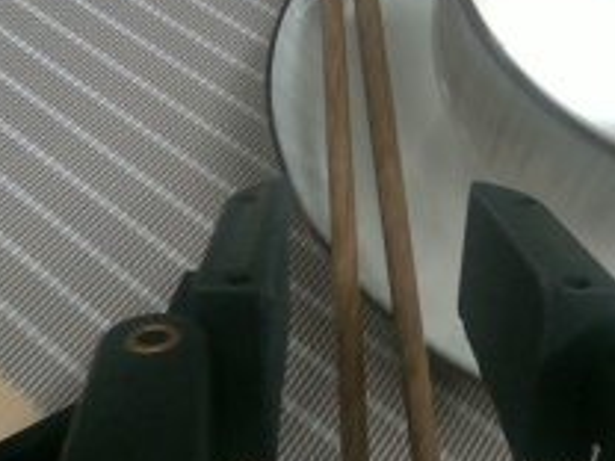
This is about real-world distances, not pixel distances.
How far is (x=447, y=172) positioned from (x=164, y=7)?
0.114 metres

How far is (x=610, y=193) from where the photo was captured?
115 millimetres

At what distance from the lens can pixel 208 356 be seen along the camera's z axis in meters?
0.070

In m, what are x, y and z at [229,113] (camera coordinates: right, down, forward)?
(-0.024, -0.036, 0.199)

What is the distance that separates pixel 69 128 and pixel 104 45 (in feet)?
0.112

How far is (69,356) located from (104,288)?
0.019 meters

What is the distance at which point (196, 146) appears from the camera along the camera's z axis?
19.3 centimetres

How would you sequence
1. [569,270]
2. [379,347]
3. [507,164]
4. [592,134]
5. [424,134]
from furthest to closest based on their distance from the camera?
[424,134], [379,347], [507,164], [592,134], [569,270]

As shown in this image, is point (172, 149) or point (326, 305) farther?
point (172, 149)

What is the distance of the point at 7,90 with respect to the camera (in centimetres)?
20.1

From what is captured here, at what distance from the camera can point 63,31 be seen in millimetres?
212

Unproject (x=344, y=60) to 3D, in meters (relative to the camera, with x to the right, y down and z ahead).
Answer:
(0.010, -0.048, 0.180)

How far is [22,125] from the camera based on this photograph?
0.638ft

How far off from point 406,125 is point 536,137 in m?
0.073

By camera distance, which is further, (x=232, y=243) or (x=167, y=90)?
(x=167, y=90)

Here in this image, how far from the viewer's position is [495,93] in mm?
121

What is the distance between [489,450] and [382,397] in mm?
28

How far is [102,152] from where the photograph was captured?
19.1 centimetres

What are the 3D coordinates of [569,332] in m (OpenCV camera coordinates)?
(0.030, 0.012, 0.074)

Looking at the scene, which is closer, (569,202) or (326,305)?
(569,202)

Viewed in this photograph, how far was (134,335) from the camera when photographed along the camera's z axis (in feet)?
0.238

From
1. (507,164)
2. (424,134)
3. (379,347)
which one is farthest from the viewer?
(424,134)

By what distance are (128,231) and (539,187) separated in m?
0.109
